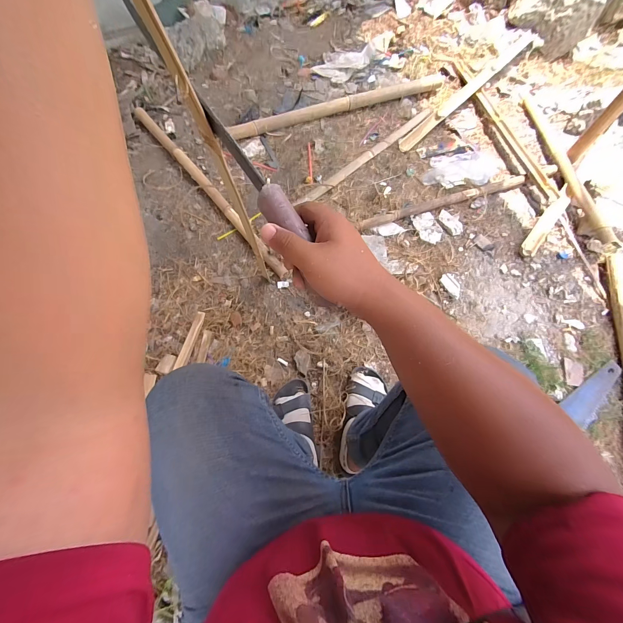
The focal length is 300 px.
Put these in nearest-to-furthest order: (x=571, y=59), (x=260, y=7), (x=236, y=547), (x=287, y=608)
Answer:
(x=287, y=608) → (x=236, y=547) → (x=571, y=59) → (x=260, y=7)

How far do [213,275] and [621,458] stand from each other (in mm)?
1174

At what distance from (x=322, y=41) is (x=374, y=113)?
0.523 meters

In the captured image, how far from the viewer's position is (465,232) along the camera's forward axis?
3.128ft

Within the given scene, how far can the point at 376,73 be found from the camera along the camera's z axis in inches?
49.12

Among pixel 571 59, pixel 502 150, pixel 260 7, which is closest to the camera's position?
pixel 502 150

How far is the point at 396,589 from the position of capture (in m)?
0.257

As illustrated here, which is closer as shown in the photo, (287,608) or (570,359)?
(287,608)

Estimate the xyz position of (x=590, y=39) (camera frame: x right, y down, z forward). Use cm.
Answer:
(119.2, -116.2, 126.5)

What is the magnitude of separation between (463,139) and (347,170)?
47.3 cm

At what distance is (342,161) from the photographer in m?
1.068

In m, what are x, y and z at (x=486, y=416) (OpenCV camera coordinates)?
(0.135, 0.081, 0.229)

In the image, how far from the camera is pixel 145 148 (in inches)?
43.37

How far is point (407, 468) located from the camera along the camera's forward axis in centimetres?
39.5

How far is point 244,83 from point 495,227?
1.129 meters

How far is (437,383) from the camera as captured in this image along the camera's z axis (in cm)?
24.8

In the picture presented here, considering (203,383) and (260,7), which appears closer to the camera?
(203,383)

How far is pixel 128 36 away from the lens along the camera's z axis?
138.7 cm

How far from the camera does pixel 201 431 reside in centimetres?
37.8

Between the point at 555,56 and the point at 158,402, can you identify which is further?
the point at 555,56

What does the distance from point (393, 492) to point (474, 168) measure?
1052 mm

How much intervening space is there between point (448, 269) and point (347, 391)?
1.597 ft

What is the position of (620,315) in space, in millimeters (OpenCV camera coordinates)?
(856, 11, 821)
